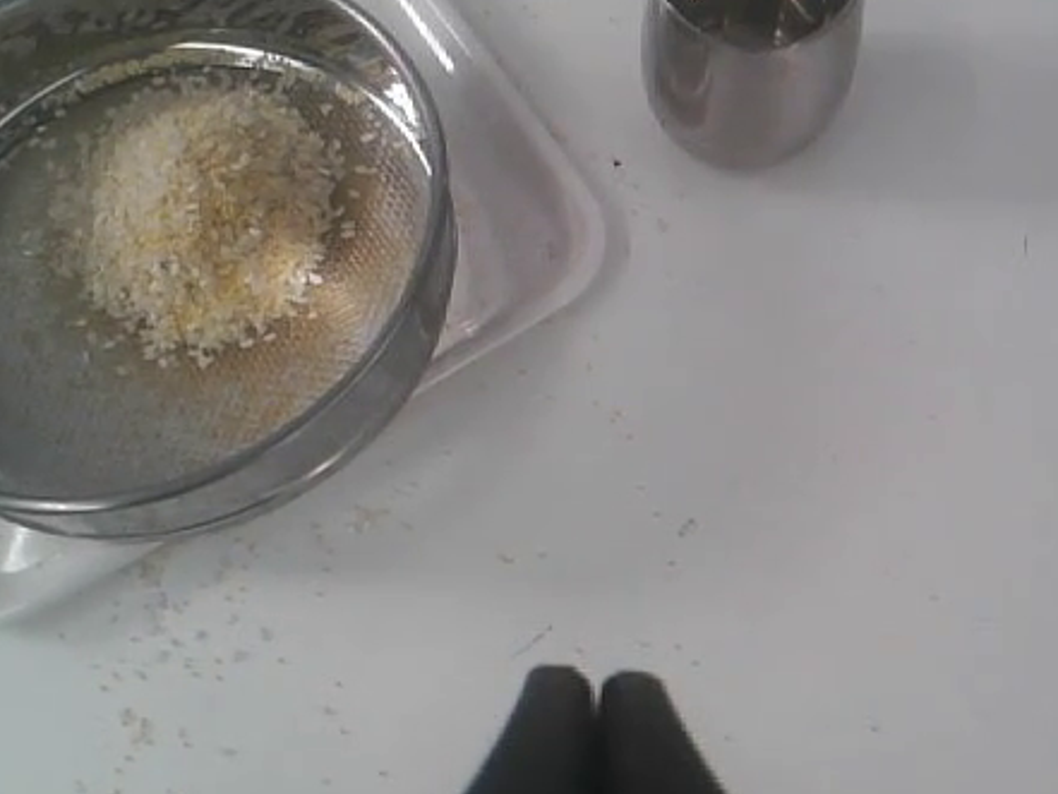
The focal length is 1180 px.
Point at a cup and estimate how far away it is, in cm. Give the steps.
Position in the image: (752, 58)
Edges: (644, 67), (855, 67)
Size in pixels = 855 - 644 = 211 px
Real size ≈ 7.5 cm
Depth = focal length · real size / size in pixels = 1180 · 7.5 / 211 = 41.9 cm
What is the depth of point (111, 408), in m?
0.428
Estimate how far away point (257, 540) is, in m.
0.417
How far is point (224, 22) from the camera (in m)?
0.439
